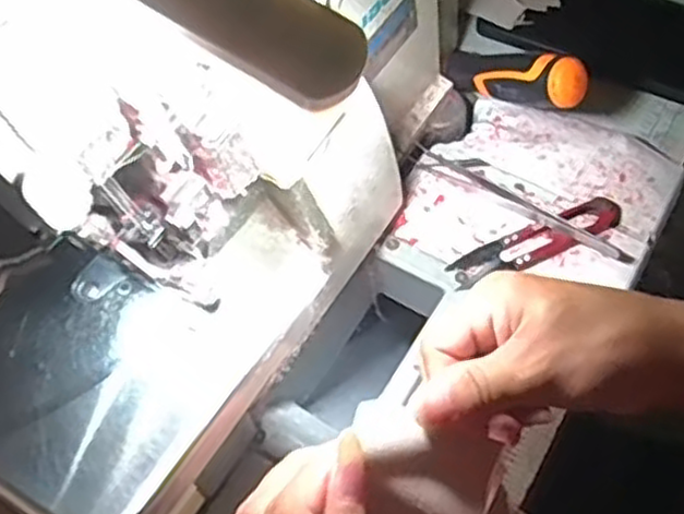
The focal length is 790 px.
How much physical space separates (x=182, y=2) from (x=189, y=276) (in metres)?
0.128

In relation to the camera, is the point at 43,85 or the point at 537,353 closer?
the point at 43,85

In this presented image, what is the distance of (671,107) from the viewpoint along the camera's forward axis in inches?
19.15

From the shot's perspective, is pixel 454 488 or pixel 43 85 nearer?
pixel 43 85

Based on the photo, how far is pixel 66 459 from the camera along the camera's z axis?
0.309 metres

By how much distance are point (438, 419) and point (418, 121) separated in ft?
0.760

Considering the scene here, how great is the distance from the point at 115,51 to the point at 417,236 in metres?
0.222

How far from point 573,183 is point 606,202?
2.3cm

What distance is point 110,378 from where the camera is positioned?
0.322m

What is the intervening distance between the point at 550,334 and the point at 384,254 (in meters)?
0.170

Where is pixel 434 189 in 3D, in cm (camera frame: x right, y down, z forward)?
(5.6, -4.1, 46.8)

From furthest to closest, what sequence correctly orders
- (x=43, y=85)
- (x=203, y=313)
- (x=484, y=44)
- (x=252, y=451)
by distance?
1. (x=484, y=44)
2. (x=252, y=451)
3. (x=203, y=313)
4. (x=43, y=85)

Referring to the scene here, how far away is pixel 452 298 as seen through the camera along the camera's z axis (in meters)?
0.437

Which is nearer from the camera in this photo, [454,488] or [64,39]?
[64,39]

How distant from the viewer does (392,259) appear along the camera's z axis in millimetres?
454

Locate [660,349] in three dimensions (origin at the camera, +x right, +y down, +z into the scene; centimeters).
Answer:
(12.1, 3.5, 29.1)

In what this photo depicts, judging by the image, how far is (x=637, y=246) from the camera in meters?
0.442

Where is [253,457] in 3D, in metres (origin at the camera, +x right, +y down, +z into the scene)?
(-0.040, 0.096, 0.406)

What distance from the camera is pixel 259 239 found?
37.7 centimetres

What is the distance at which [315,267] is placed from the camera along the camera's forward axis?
0.398 metres

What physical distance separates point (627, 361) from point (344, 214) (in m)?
0.162

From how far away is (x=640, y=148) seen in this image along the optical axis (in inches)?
18.21

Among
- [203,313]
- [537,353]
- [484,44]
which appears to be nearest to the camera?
[537,353]
